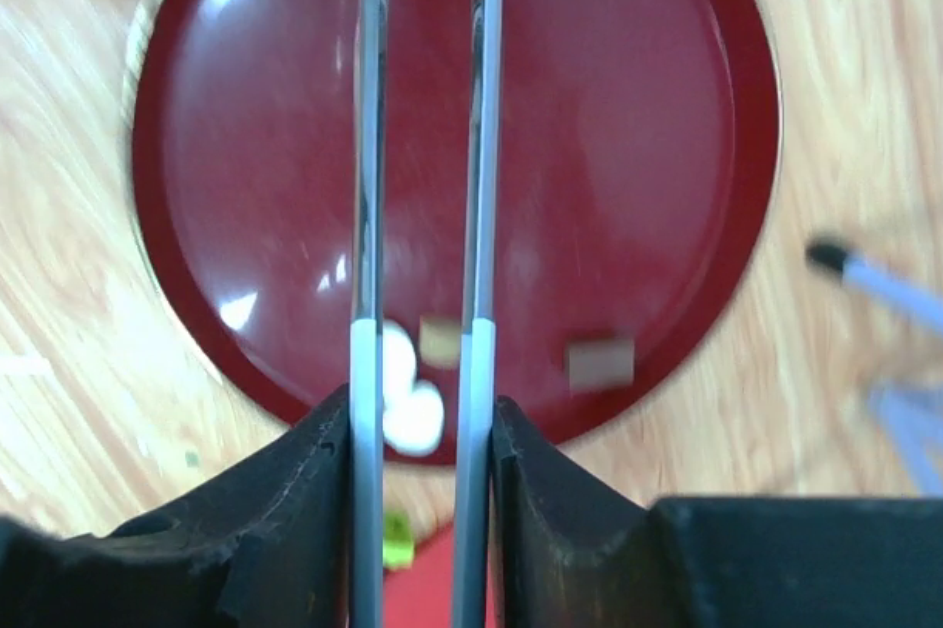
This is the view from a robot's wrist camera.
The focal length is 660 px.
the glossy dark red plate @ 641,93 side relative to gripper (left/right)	right
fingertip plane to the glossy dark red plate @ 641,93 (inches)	8.4
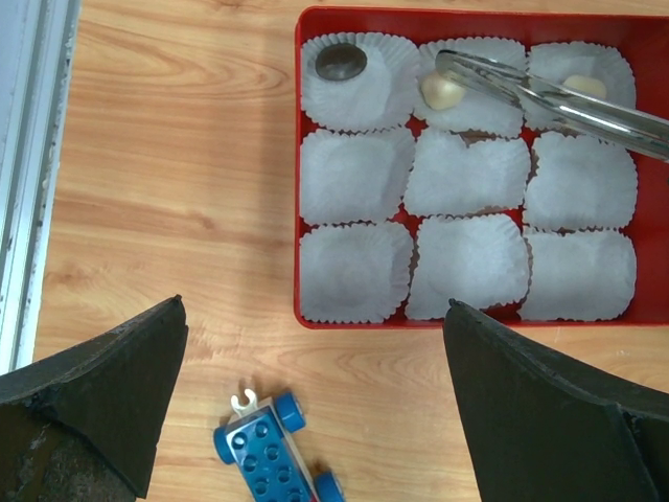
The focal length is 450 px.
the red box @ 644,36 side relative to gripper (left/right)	right
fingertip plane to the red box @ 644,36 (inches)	9.0
